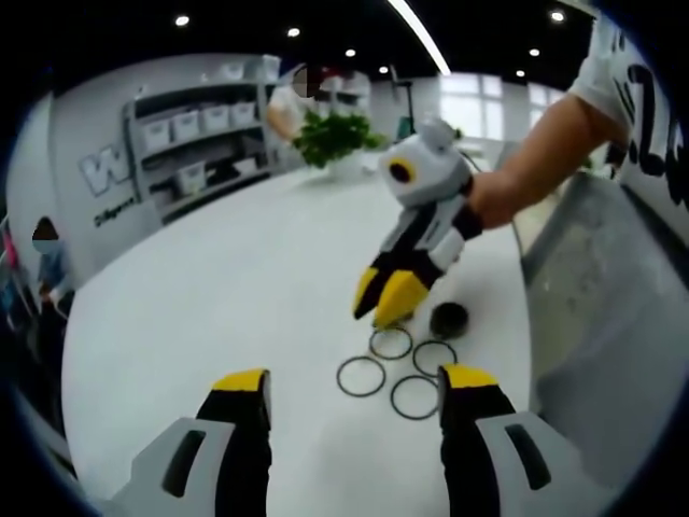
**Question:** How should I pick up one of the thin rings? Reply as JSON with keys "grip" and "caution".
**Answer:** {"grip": "Pinch the rim gently between the fingertips", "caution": "Avoid knocking the other rings nearby"}

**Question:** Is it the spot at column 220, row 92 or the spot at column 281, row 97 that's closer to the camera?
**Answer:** spot at column 281, row 97

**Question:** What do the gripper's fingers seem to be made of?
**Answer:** Probably plastic or rubber

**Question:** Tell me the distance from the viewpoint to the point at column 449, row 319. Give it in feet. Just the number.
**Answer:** 0.7

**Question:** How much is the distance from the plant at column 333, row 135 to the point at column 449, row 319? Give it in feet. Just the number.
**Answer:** 2.5

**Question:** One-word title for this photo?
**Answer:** Robotics

